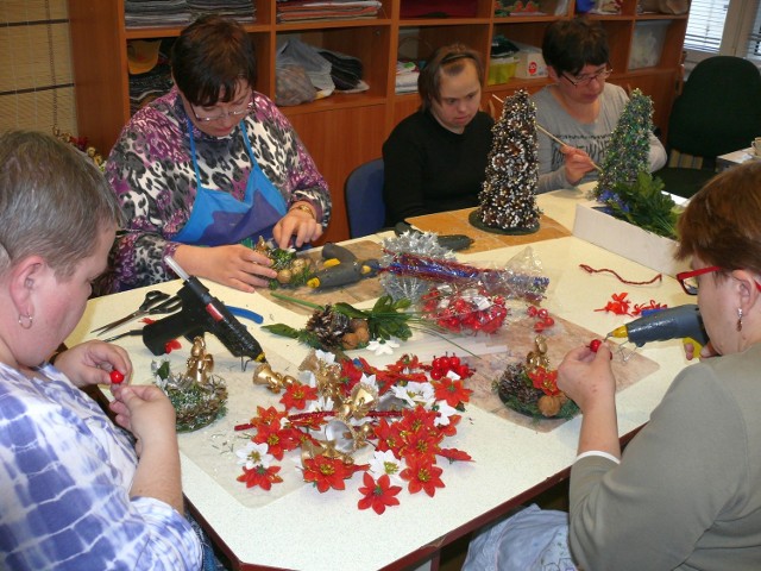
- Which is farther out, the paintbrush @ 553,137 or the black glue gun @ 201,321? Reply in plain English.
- The paintbrush is the farther one.
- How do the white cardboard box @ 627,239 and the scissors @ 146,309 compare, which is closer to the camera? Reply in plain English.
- The scissors is nearer.
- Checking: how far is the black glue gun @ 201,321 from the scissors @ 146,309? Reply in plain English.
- Close to 0.22 m.
